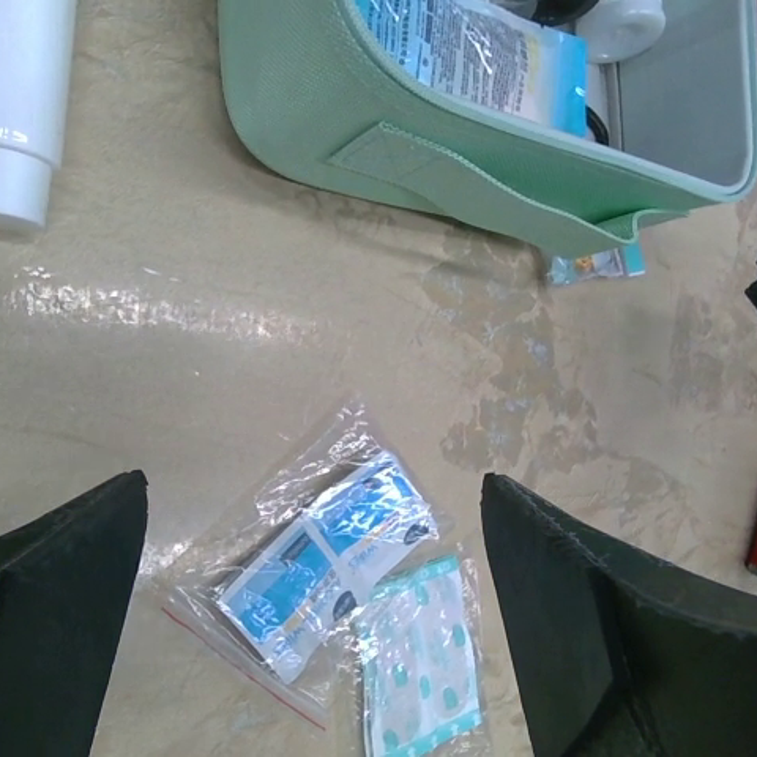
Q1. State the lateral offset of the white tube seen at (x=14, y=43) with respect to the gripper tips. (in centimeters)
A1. Estimate: 9.1 cm left.

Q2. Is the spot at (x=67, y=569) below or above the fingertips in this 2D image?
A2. The spot at (x=67, y=569) appears below the fingertips in the 2D image.

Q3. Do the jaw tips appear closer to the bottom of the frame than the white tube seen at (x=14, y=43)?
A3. Yes.

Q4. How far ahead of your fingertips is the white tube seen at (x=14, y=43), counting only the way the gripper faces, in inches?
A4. That'd be 4.7 in.

